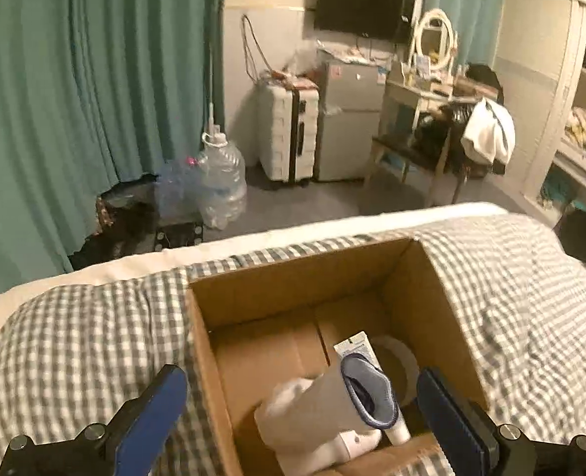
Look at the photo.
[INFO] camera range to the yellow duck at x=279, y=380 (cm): Not in frame
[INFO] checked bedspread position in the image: x=65, y=341
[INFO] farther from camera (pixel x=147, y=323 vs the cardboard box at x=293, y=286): pixel x=147, y=323
